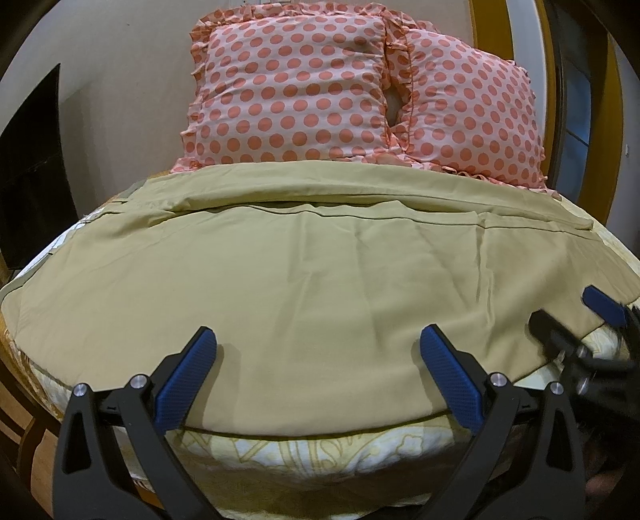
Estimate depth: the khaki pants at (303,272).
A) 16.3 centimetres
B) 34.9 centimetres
A) 16.3 centimetres
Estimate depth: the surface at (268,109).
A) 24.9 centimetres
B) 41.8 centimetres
B) 41.8 centimetres
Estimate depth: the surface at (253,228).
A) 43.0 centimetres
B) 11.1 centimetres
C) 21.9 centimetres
C) 21.9 centimetres
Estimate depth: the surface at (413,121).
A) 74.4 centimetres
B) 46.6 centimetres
B) 46.6 centimetres
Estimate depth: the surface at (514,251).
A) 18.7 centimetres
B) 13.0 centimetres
A) 18.7 centimetres
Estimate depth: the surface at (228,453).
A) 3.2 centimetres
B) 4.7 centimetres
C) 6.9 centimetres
C) 6.9 centimetres
